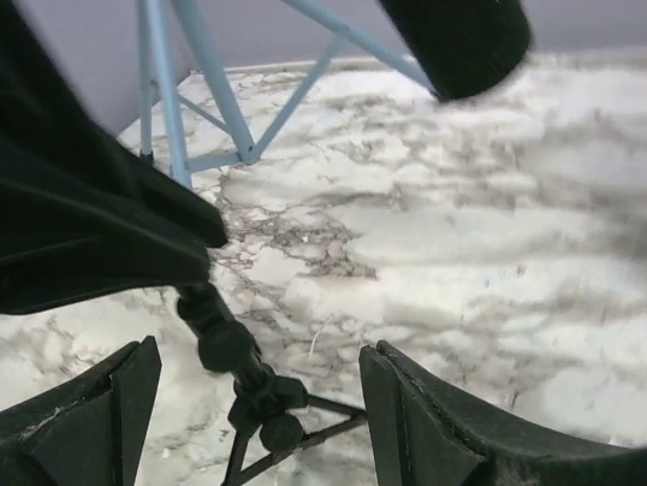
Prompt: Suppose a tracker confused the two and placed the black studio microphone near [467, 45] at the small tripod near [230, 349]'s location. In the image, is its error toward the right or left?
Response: left

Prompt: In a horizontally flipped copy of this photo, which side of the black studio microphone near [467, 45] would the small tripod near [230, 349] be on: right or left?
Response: right

